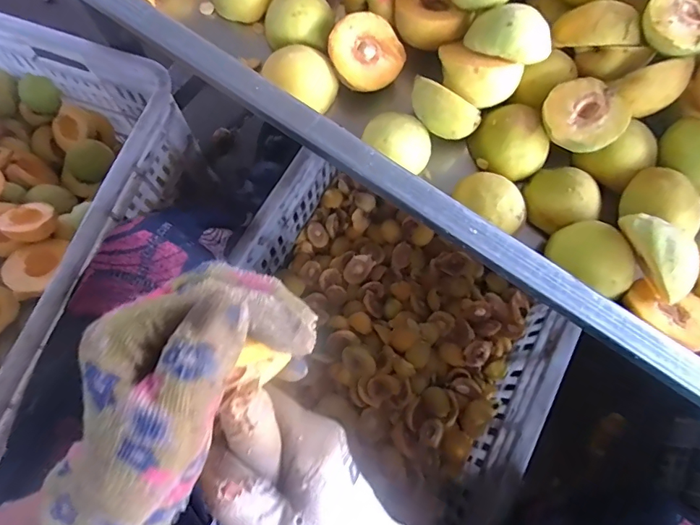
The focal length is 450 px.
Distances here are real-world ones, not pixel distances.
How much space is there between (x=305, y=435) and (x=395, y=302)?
384 millimetres

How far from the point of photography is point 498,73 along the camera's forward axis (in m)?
0.33

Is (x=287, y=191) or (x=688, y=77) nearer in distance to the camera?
(x=688, y=77)

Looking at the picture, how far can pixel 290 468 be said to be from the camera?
0.21 meters

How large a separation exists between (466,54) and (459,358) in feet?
1.08

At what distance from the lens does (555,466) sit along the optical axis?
2.848ft

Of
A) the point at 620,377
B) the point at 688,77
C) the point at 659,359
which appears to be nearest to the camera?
the point at 659,359

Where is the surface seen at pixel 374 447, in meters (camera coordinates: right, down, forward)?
(0.028, 0.209, 0.510)

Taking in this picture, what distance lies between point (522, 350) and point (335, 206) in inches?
11.94

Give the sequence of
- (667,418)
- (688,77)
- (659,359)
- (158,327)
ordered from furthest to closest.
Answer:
(667,418) → (688,77) → (659,359) → (158,327)

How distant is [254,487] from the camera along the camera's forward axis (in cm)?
20.6

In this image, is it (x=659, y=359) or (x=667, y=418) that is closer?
(x=659, y=359)

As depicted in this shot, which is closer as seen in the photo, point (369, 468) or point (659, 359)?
point (659, 359)

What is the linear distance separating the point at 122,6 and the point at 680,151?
1.585ft

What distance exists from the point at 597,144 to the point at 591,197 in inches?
1.52

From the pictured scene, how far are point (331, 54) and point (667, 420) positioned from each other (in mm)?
757

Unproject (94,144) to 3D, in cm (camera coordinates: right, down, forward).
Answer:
(-35.8, -16.4, 63.3)

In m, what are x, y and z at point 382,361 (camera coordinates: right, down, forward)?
(0.039, 0.117, 0.530)

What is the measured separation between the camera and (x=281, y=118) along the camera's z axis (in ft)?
1.10

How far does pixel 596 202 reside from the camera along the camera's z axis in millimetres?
336

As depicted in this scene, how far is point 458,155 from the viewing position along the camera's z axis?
0.41m

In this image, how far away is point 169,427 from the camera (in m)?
0.16

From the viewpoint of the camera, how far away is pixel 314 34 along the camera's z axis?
0.38 metres
